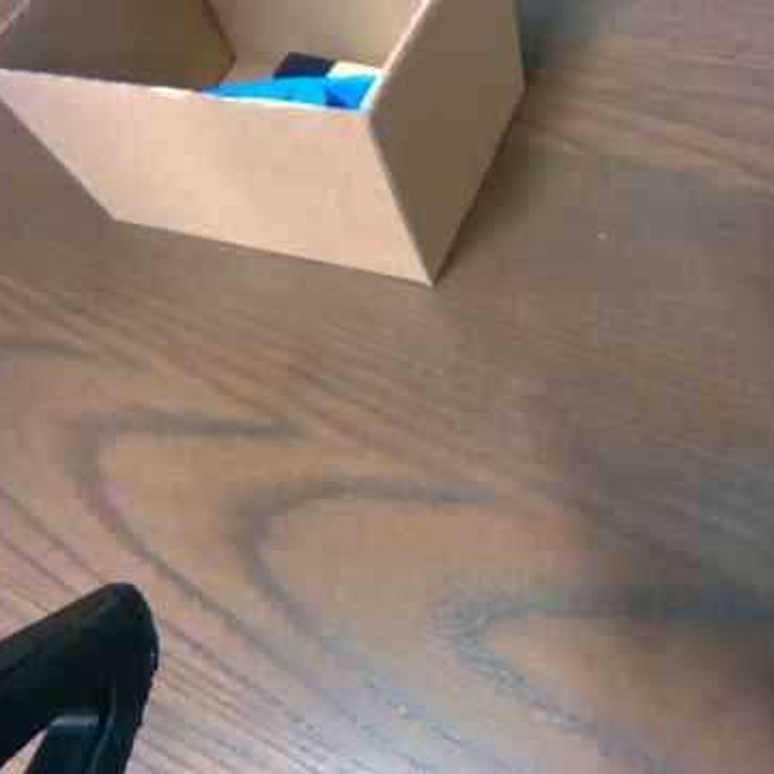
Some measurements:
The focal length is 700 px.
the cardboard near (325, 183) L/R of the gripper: left
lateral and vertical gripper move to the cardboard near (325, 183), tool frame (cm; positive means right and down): [-6.6, -2.9]
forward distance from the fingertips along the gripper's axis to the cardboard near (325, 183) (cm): 21.3
